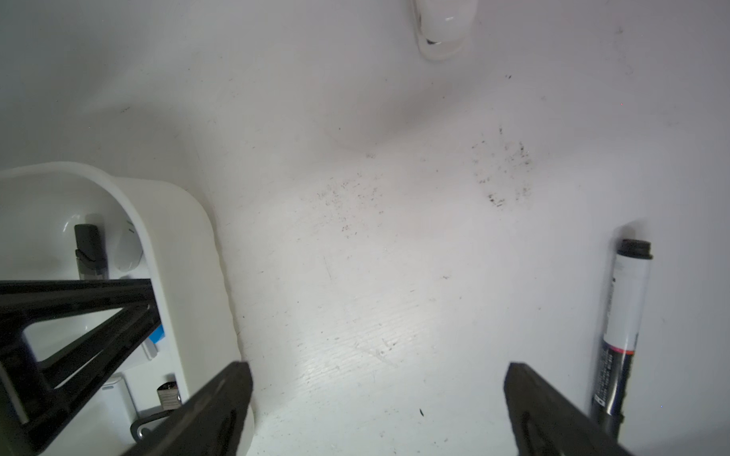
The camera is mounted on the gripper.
> distance from camera to pixel (653, 351)?
[a] 373 mm
[b] 178 mm
[c] 85 mm
[d] 781 mm
[b]
> For the log: distance between pixel (653, 351) and pixel (634, 271)?
[a] 65 mm
[b] 139 mm
[a]
> Pixel (406, 422) is how far from the camera?
[a] 309 mm
[b] 145 mm
[c] 212 mm
[c]
> Guess how far pixel (318, 139) is from the lens.
[a] 1723 mm
[b] 821 mm
[c] 186 mm
[d] 391 mm
[c]
> depth of pixel (112, 295)
[a] 484 mm
[b] 160 mm
[c] 279 mm
[d] 92 mm
[b]
> Work out how far pixel (262, 287) is from the camera's viewpoint.
[a] 133 mm
[b] 328 mm
[c] 209 mm
[d] 85 mm
[c]
